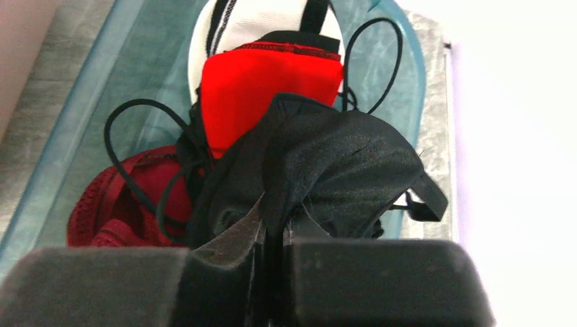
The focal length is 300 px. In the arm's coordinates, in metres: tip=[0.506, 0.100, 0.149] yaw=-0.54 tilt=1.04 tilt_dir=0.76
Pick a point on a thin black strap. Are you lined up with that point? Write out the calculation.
Thin black strap: at (307, 22)
Spot straight below the gripper: (282, 199)
Error right in the picture ≈ 0.043 m
Error up in the picture ≈ 0.139 m
Picture right, in the arm's axes = (cos(yaw), sin(yaw)) = (cos(-0.54), sin(-0.54)) = (0.858, -0.514)
Picture up, in the arm's axes = (-sin(yaw), cos(yaw)) = (0.514, 0.858)
Move = error right · picture right + error up · picture up = 0.043 · (0.858, -0.514) + 0.139 · (0.514, 0.858) = (0.108, 0.097) m
Target = tip + move = (0.506, 0.100) + (0.108, 0.097) = (0.614, 0.197) m
Length of the move = √(0.108² + 0.097²) = 0.145 m
Lined up (within 0.02 m)? 0.145 ≥ 0.02, so no
